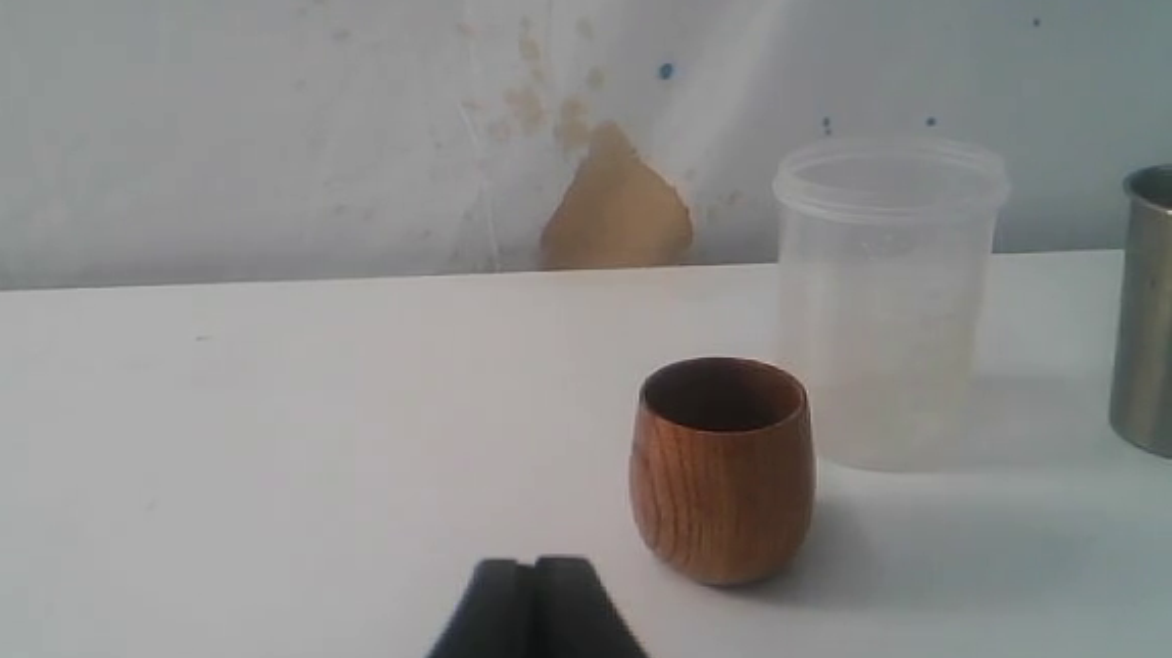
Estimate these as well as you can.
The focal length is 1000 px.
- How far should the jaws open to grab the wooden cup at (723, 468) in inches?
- That'd be about 2.9 in.
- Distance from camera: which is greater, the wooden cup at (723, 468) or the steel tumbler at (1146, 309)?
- The steel tumbler, it's more distant.
